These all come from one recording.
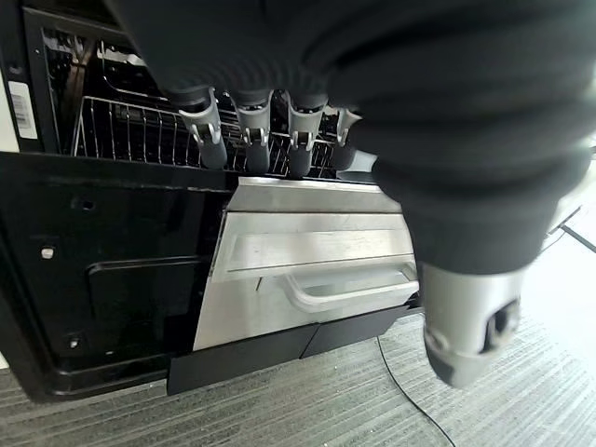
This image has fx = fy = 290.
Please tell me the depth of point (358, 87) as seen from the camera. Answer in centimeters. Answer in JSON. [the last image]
{"result_cm": 6.2}
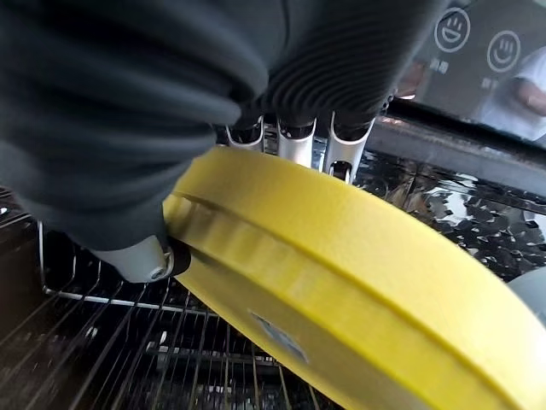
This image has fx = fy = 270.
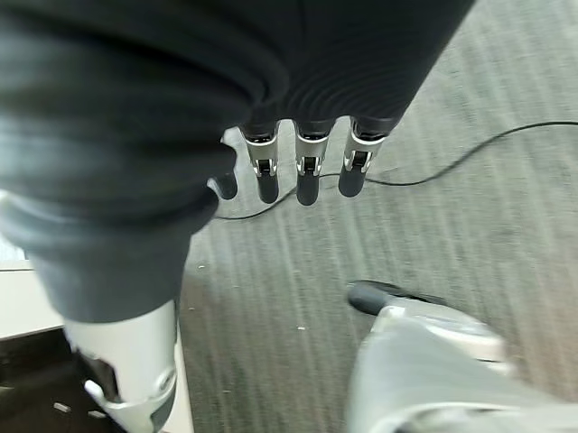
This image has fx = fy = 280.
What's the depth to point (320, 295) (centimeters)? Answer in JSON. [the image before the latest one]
{"result_cm": 7.6}
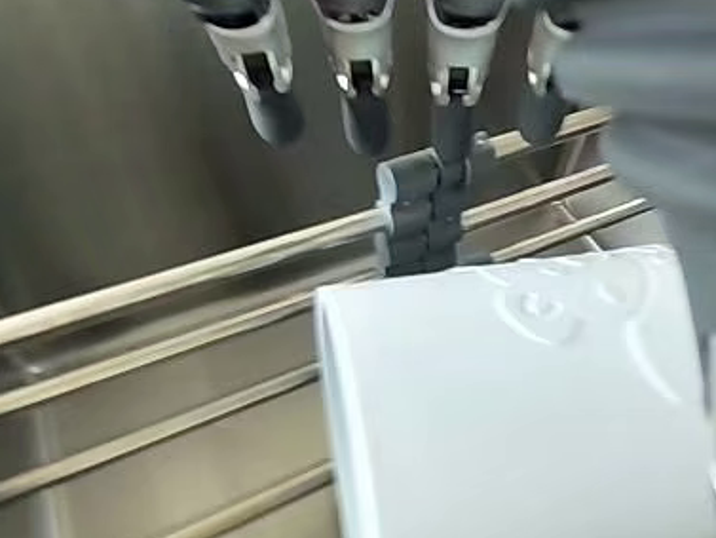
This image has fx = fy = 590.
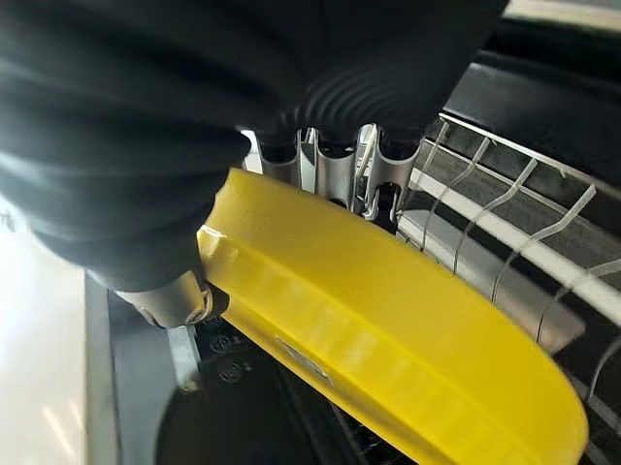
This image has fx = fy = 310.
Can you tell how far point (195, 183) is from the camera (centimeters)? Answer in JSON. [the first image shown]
{"result_cm": 16.6}
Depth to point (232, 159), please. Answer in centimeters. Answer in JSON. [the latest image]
{"result_cm": 6.3}
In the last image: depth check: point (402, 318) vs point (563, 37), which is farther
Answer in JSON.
{"result": "point (563, 37)"}
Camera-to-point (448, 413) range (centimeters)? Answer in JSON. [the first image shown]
{"result_cm": 80.7}
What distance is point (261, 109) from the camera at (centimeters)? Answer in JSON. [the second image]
{"result_cm": 9.1}
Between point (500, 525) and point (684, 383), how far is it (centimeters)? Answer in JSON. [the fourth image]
{"result_cm": 5.4}
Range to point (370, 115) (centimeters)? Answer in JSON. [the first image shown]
{"result_cm": 6.6}
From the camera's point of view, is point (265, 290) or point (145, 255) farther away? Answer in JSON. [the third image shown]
{"result": "point (265, 290)"}
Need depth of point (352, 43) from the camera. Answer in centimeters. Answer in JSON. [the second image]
{"result_cm": 6.3}
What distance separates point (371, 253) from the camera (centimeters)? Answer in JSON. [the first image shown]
{"result_cm": 25.9}
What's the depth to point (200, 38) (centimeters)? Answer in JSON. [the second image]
{"result_cm": 4.8}
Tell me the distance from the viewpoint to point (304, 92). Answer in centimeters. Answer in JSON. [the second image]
{"result_cm": 8.3}
